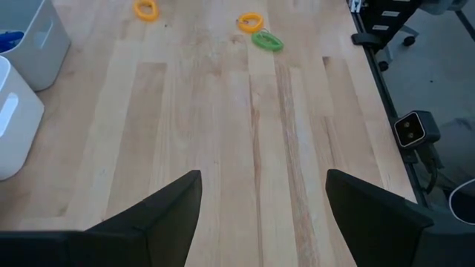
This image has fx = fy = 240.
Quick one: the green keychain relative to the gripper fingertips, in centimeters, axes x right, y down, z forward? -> 4.0, -19.6, 33.7
